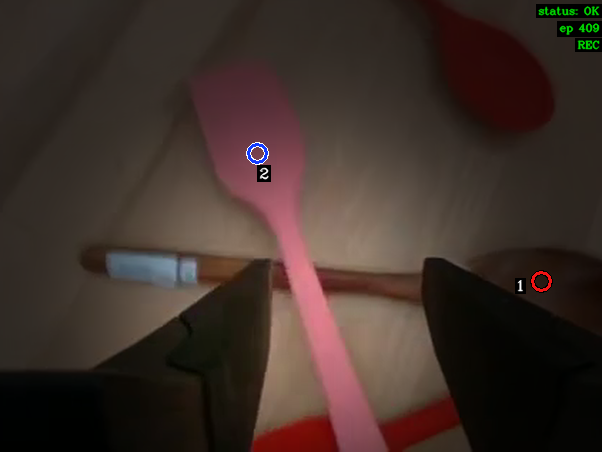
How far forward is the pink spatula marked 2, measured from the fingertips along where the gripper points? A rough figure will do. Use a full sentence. For the fingertips to be even with the pink spatula marked 2, the arm must advance 9 centimetres.
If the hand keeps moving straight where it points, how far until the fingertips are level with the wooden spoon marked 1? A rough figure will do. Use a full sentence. Only counting the approach direction, the wooden spoon marked 1 is forward of the fingertip plane by 7 centimetres.
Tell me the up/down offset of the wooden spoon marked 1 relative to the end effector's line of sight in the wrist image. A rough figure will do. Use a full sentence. In the eye-in-hand camera, the up/down gap between the gripper's aim and the wooden spoon marked 1 is 4 centimetres down.
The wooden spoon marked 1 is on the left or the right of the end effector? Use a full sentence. Measured against the claw, the wooden spoon marked 1 lies right.
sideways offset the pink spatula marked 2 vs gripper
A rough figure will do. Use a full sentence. Relative to the jaws, the side-to-side position of the pink spatula marked 2 is 3 centimetres to the left.
